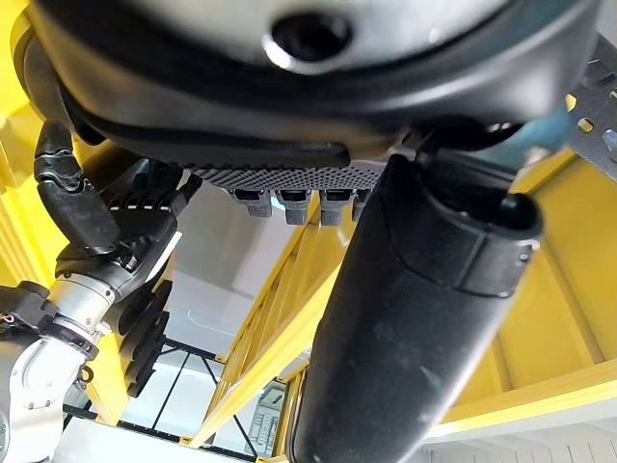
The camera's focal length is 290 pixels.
Guess how far the point at <454, 293> is from the lens. Round it. Tell me briefly.
That's 0.06 m.
depth from camera for the point at <458, 167>
Round it. Tell me briefly.
It's roughly 0.06 m from the lens.
How much is the distance from the point at <386, 167> to the point at <337, 372>? Round it. Tell me briefly.
approx 0.06 m
How far away does the point at <378, 335> sit from the point where this was shot? Round it. Tell me briefly.
I'd say 0.07 m.
For this image, determine the depth of the point at <386, 167>. Round it. Tell me briefly.
I'd estimate 0.07 m.
Which is further into the scene, the point at <337, 372> or the point at <8, 221>? Tell me briefly.
Probably the point at <8, 221>.
What depth does the camera see the point at <331, 389> at? Round it. Tell me briefly.
About 0.08 m from the camera.
